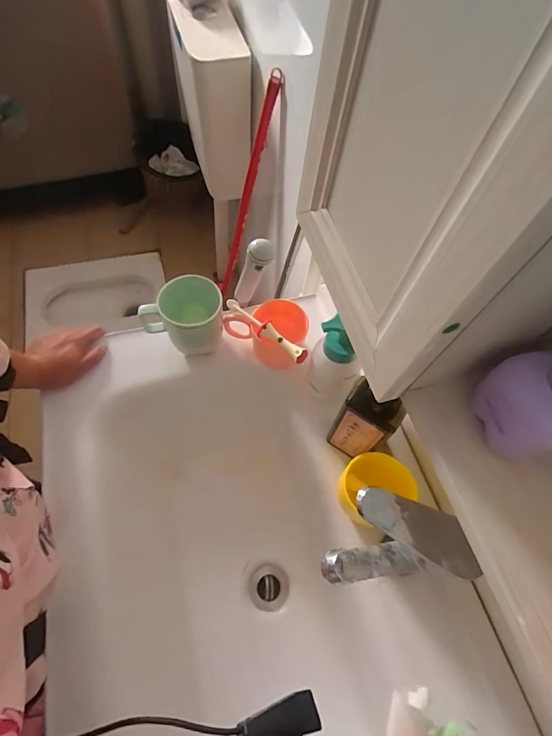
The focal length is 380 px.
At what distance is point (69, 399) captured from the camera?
55.2 cm

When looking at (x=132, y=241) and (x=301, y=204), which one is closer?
(x=301, y=204)

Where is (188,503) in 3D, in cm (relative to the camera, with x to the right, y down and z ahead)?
(-13.8, 21.5, 60.7)

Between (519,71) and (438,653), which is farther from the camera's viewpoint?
(438,653)

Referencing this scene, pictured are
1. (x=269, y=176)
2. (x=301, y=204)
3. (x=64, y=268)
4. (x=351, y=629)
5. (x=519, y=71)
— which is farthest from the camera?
(x=64, y=268)

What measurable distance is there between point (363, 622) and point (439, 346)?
0.47 metres

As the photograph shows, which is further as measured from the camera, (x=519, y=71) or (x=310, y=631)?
(x=310, y=631)

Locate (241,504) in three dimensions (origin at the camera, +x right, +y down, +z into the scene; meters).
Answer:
(-0.055, 0.219, 0.616)

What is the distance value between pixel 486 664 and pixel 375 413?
32.6 cm

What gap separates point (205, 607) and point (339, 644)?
198 mm

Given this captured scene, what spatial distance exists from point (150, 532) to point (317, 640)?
11.32 inches

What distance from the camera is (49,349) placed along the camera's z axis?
53.1cm

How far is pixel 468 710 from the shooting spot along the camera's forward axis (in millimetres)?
430

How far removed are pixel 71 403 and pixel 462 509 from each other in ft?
1.68

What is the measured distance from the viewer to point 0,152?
4.734ft

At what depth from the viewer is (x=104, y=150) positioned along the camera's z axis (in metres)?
1.56

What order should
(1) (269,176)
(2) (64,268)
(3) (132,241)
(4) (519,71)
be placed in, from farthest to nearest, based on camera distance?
1. (3) (132,241)
2. (2) (64,268)
3. (1) (269,176)
4. (4) (519,71)

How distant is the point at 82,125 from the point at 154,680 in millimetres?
1890

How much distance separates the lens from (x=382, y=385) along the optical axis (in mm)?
298

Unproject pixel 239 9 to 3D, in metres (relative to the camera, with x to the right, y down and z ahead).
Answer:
(-0.090, -0.881, 0.943)

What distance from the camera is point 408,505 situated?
1.045 feet

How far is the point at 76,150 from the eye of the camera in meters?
1.57

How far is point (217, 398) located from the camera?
0.60 meters
